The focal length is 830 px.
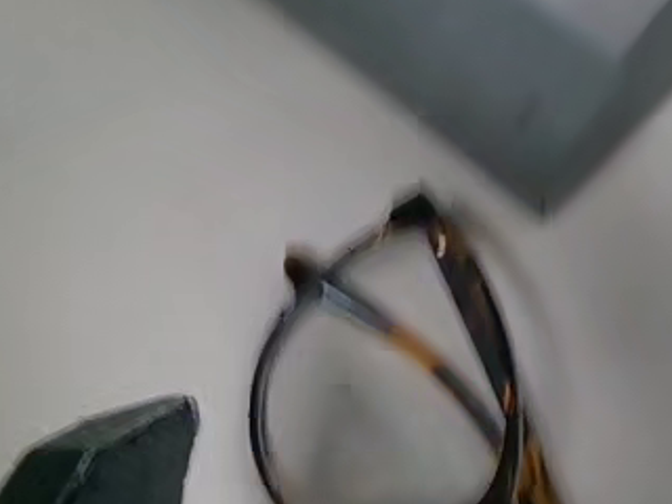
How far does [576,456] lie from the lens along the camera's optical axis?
0.433ft

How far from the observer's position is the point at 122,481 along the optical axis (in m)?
0.079

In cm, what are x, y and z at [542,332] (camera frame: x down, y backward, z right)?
(1.4, -14.4, 3.7)

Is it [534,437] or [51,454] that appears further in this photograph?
[534,437]

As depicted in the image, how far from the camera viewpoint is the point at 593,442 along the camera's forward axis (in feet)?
0.436

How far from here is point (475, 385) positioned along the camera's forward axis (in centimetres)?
14.1

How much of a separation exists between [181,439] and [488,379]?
6.3 cm

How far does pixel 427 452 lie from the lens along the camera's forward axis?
137mm

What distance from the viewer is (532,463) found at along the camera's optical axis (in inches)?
5.21

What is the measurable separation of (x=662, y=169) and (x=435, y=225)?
4.7cm

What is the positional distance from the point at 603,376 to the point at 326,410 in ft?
0.159

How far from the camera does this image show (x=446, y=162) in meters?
0.165

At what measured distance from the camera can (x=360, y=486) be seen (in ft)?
0.443

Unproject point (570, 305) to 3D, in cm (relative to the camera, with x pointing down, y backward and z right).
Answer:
(1.0, -14.7, 4.2)

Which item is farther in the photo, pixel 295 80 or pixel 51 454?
pixel 295 80

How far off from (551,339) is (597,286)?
0.045 feet

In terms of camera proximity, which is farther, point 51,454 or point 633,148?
point 633,148

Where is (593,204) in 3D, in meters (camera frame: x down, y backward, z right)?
(-0.009, -0.157, 0.049)

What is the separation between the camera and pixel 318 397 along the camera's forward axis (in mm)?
144

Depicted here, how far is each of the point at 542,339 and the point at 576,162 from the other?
0.038 metres
